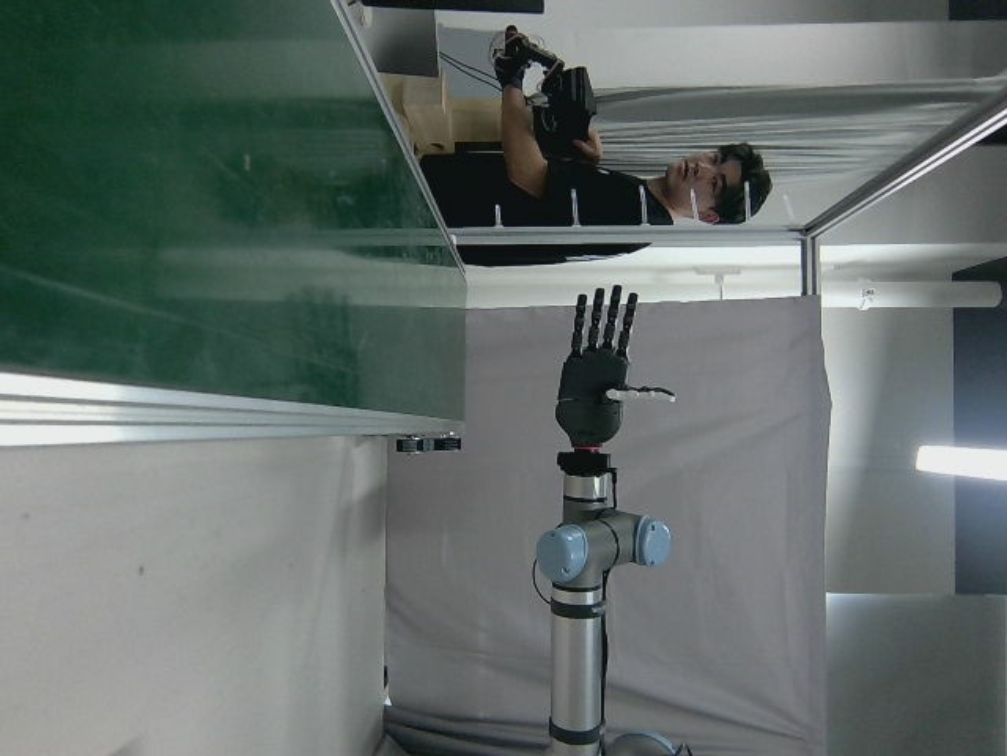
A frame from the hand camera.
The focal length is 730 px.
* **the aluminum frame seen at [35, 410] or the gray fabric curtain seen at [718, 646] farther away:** the gray fabric curtain
